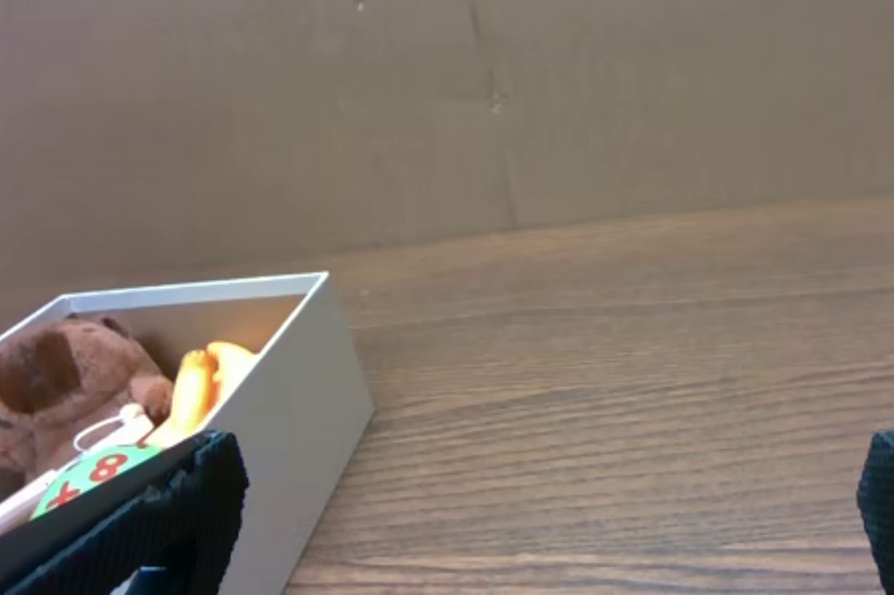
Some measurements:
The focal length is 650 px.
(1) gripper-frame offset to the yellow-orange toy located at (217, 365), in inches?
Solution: left 8in, then down 6in, then forward 9in
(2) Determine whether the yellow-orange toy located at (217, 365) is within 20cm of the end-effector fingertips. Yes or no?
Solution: no
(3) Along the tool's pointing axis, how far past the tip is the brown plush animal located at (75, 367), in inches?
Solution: ~8in
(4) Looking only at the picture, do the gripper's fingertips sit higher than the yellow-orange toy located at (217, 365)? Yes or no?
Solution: no
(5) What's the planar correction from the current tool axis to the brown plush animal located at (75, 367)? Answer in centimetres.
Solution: left 25cm, then down 14cm
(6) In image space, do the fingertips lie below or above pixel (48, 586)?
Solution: above
